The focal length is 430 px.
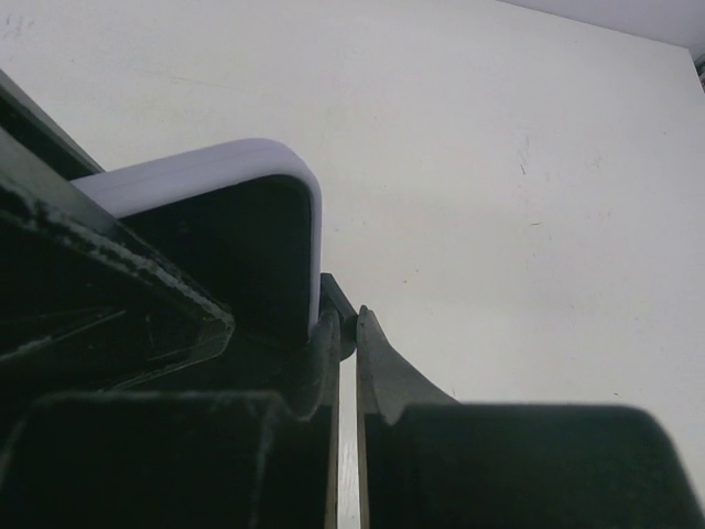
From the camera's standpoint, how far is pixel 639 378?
386 millimetres

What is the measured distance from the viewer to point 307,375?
89 mm

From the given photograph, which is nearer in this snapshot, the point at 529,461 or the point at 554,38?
the point at 529,461

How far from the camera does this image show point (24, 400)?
3.14 inches

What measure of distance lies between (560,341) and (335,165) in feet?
0.874

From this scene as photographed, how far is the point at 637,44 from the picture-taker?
1.972 feet

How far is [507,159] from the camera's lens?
0.467 metres

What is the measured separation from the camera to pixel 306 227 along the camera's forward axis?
5.00 inches

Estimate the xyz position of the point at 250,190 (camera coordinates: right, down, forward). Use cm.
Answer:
(-2.6, -2.1, 11.0)

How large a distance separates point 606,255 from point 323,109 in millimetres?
328

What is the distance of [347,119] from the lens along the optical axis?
1.474ft

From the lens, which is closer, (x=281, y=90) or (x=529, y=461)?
(x=529, y=461)

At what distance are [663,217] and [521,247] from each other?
19.0 centimetres

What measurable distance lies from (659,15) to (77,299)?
78.2 centimetres

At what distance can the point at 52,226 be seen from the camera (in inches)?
2.37

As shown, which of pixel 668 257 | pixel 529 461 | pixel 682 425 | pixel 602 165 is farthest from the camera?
pixel 602 165

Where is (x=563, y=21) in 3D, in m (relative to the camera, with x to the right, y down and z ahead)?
(0.292, -0.347, 0.593)
